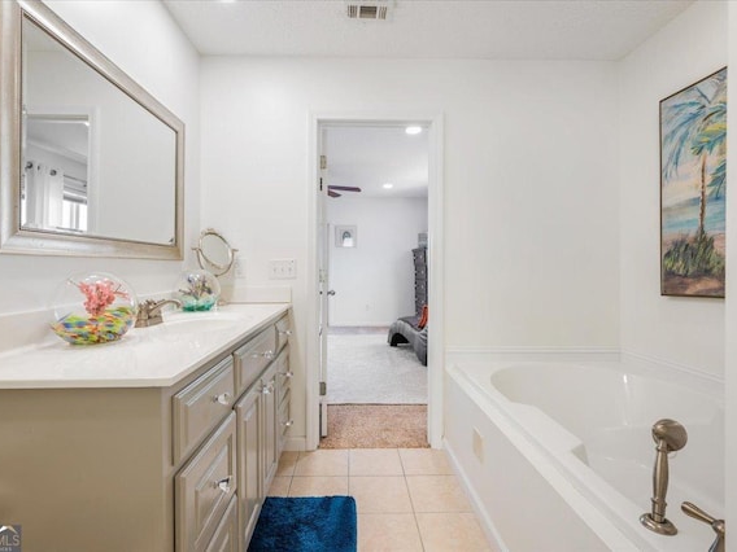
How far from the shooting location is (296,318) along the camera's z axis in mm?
2247

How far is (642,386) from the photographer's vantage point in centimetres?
200

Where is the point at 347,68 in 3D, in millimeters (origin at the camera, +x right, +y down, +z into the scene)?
(-134, -1266, 2247)

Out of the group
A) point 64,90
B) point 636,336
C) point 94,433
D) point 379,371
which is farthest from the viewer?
point 379,371

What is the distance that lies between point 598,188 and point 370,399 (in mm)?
2229

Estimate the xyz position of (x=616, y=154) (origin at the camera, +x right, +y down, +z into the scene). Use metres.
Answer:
(1.51, -0.74, 2.32)

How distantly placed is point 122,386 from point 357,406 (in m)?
2.38

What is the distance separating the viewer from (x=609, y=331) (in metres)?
2.33

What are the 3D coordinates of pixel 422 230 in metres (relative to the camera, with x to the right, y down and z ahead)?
(0.99, -0.86, 6.96)

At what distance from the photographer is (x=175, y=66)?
1915 millimetres

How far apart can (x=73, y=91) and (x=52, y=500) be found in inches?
49.0

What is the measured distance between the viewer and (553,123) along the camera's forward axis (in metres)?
2.30

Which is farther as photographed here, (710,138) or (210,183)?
(210,183)

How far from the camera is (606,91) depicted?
2317 mm

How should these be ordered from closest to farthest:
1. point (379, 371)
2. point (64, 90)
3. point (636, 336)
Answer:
point (64, 90)
point (636, 336)
point (379, 371)

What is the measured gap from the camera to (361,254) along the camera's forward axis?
6.90 meters

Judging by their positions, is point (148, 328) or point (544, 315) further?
point (544, 315)

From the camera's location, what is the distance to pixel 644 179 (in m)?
2.15

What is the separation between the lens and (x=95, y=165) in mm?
1334

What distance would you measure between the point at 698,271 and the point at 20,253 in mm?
2657

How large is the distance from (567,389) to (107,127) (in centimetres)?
254

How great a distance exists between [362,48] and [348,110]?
0.35 meters

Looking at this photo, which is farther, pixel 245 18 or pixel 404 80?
pixel 404 80
